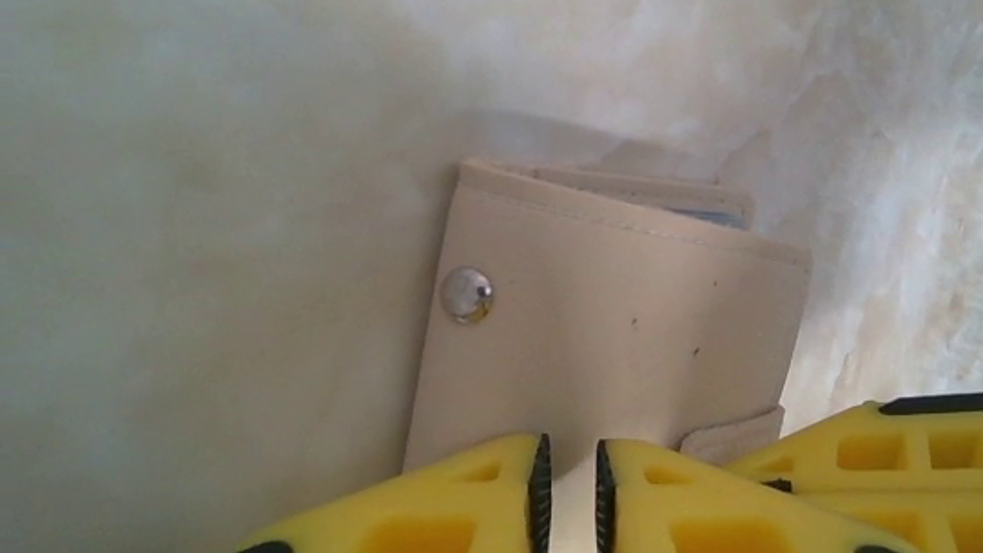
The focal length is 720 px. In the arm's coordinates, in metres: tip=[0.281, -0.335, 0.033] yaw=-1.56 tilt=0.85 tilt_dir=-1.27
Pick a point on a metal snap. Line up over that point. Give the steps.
Metal snap: at (468, 298)
Where the gripper would land: (554, 460)
Gap right in the image ~ -0.009 m
Gap up in the image ~ 0.024 m
Image right, in the arm's axes = (cos(yaw), sin(yaw)) = (cos(-1.56), sin(-1.56)) = (0.011, -1.000)
Image up, in the arm's axes = (-sin(yaw), cos(yaw)) = (1.000, 0.011)
Move = gap right * image right + gap up * image up = -0.009 * (0.011, -1.000) + 0.024 * (1.000, 0.011) = (0.024, 0.009) m
Goal = tip + move = (0.281, -0.335) + (0.024, 0.009) = (0.305, -0.326) m
Length of the move = sqrt(0.024**2 + 0.009**2) = 0.026 m
Lined up before moving (within 0.02 m)? 0.026 >= 0.02, so no
